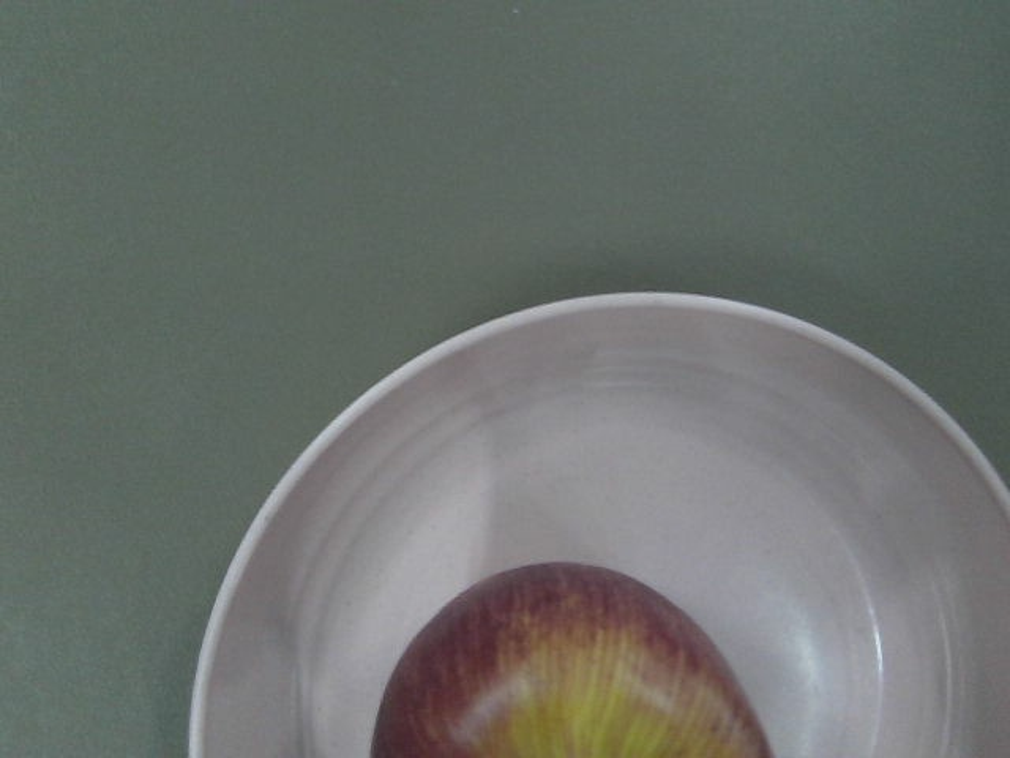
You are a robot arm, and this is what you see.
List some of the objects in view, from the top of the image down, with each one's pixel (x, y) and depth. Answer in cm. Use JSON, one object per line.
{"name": "white bowl", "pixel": [843, 544], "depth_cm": 18.8}
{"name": "red apple", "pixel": [538, 660], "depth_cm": 12.4}

